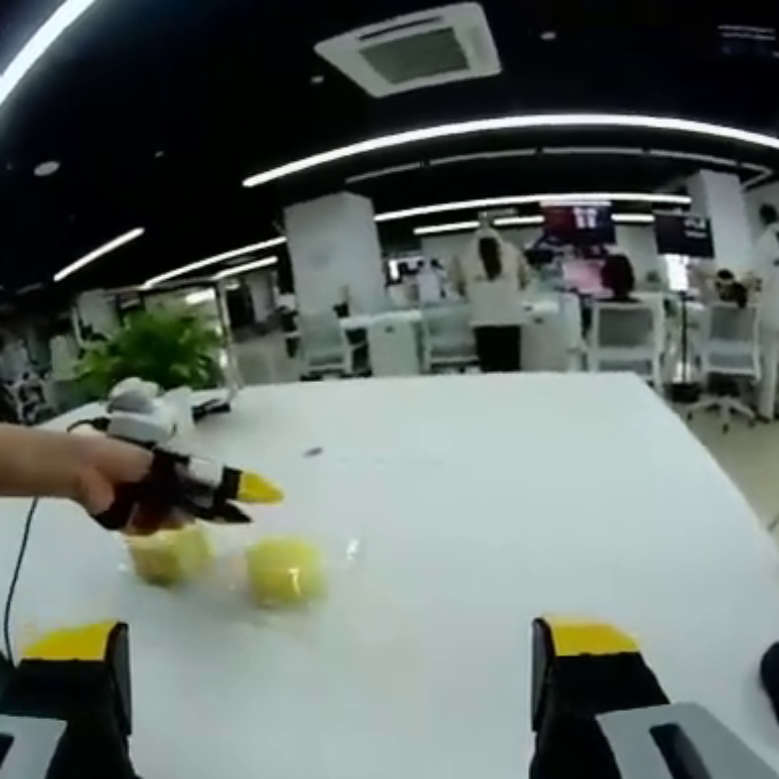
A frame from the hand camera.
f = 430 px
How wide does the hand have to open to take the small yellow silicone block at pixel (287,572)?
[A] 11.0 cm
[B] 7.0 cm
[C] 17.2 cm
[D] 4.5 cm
[B]
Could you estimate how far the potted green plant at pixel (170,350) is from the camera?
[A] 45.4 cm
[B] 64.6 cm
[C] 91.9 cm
[C]
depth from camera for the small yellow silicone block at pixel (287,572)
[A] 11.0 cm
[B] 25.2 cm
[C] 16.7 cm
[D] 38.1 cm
[D]
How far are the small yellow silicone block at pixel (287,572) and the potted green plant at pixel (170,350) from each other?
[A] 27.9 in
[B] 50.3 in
[A]
